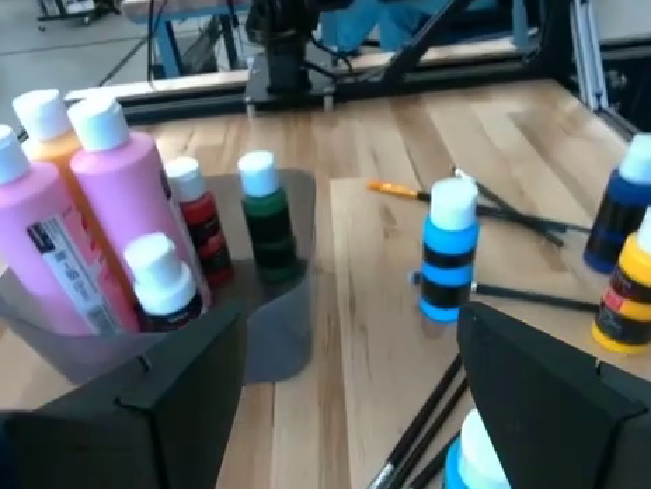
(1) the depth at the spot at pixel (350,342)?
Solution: 12.3 inches
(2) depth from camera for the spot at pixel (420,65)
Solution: 25.8 inches
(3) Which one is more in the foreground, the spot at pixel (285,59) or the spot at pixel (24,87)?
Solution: The spot at pixel (285,59)
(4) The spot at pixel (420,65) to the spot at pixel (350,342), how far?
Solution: 19.2 inches
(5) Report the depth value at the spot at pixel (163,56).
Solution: 61.7 inches
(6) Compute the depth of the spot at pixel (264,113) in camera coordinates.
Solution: 24.8 inches
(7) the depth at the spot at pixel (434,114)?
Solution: 22.5 inches
